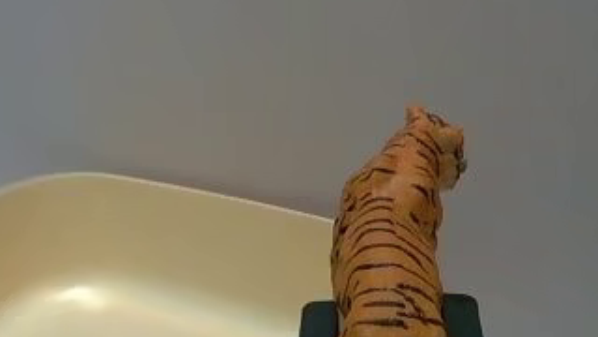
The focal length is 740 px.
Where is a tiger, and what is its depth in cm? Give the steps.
Position in the image: (391, 259)
Opposite edges: (332, 287), (442, 294)
Apparent size = √((442 − 332)² + (294 − 287)²) = 110 px
Actual size ≈ 2.5 cm
Distance from the camera = focal length × actual size ÷ apparent size = 740 × 2.5 ÷ 110 = 16.8 cm
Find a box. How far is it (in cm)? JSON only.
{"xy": [56, 259], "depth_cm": 45.9}
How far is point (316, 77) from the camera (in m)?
0.39
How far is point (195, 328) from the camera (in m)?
0.44
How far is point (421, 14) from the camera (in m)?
0.35
